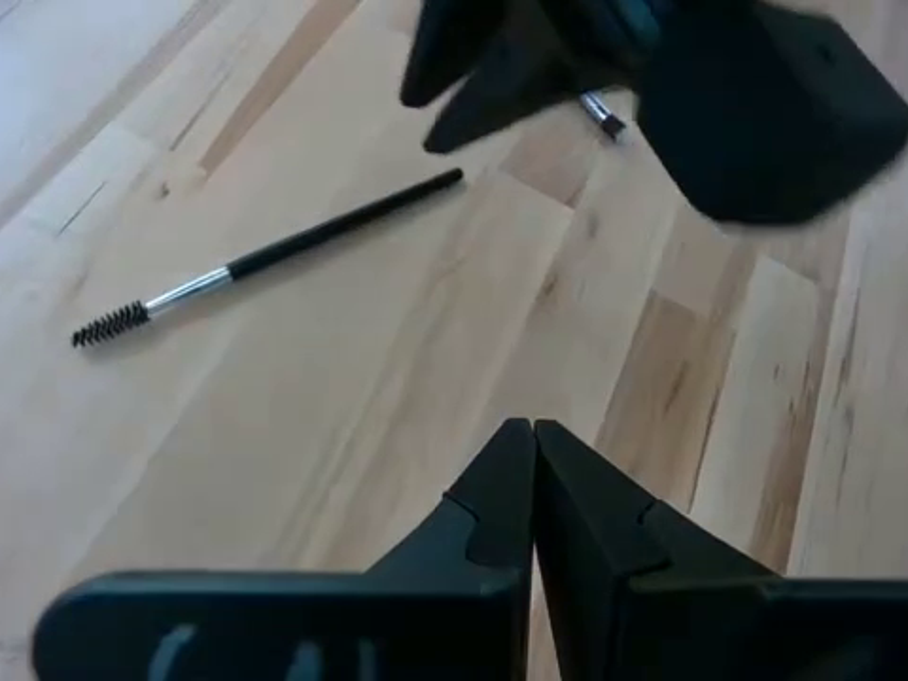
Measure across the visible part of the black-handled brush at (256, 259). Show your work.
Real size ≈ 15.6 cm
Edge pixels: (71, 343), (458, 169)
Size in the image = sqrt((458 - 71)^2 + (343 - 169)^2) = 424 px
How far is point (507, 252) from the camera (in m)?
0.255
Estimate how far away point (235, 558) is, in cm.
19.0
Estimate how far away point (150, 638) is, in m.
0.035
